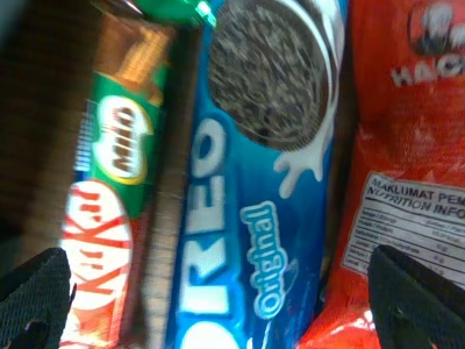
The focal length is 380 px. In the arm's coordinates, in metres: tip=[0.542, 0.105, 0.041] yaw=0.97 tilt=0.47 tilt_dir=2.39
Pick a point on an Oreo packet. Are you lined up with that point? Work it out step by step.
Oreo packet: at (247, 271)
Where the gripper would land: (210, 264)
Gap right in the picture ~ 0.010 m
Gap up in the picture ~ 0.000 m
Picture right, in the arm's axes = (cos(yaw), sin(yaw)) = (cos(0.97), sin(0.97)) = (0.565, 0.825)
Picture up, in the arm's axes = (-sin(yaw), cos(yaw)) = (-0.825, 0.565)
Move = gap right * picture right + gap up * picture up = 0.010 * (0.565, 0.825) + 0.000 * (-0.825, 0.565) = (0.006, 0.008) m
Goal = tip + move = (0.542, 0.105) + (0.006, 0.008) = (0.548, 0.113) m
Distance to move = sqrt(0.006**2 + 0.008**2) = 0.010 m
Lined up (within 0.02 m)? 0.010 < 0.02, so yes
